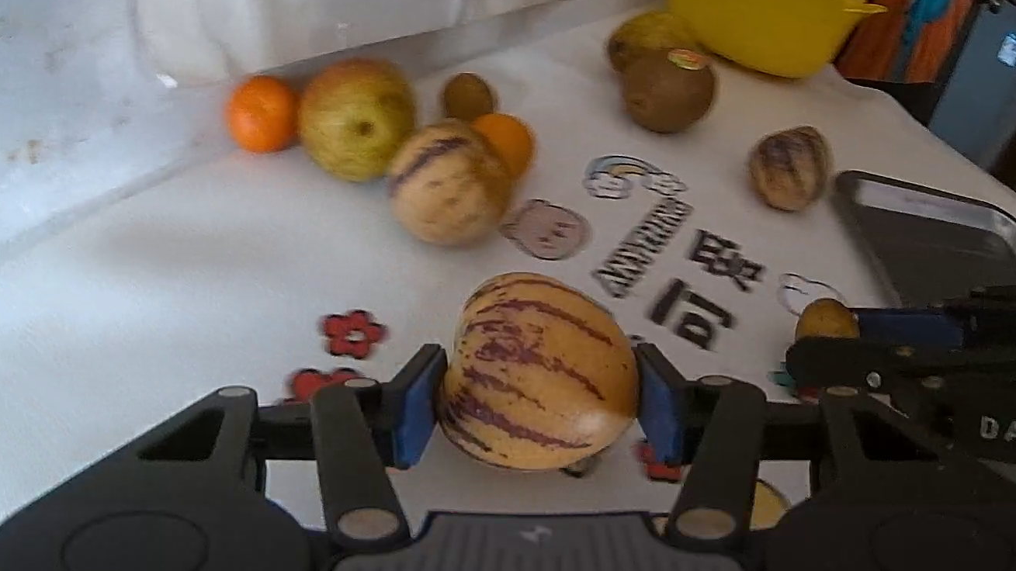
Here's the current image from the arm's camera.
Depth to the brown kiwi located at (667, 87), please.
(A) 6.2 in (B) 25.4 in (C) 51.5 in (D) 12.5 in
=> D
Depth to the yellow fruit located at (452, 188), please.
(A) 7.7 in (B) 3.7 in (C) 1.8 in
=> A
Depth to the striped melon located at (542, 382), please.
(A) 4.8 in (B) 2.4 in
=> A
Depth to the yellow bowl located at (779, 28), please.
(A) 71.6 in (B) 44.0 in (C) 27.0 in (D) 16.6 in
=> D
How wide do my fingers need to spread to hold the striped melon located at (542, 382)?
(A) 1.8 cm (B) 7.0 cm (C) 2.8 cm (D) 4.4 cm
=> D
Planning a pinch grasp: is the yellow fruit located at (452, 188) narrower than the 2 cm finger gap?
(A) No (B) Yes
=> A
